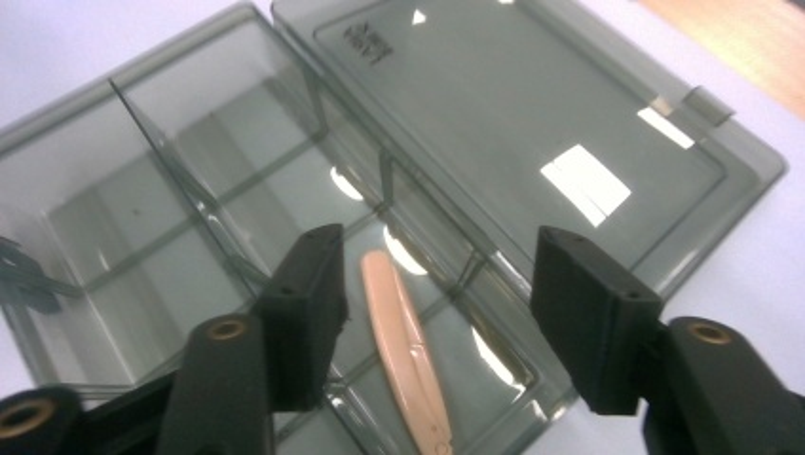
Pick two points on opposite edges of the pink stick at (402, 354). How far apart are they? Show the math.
Physical size ≈ 1.7 cm
Edge pixels: (382, 361), (426, 347)
Apparent size = √((426 − 382)² + (361 − 347)²) = 46 px
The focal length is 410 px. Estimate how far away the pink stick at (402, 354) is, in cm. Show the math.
Depth = focal length × physical size / apparent size = 410 × 1.7 / 46 = 15.2 cm
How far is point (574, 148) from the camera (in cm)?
19.5
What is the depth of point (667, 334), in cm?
6.6
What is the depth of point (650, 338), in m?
0.071
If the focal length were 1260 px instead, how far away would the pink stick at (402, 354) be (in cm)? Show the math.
Depth = focal length × physical size / apparent size = 1260 × 1.7 / 46 = 46.6 cm
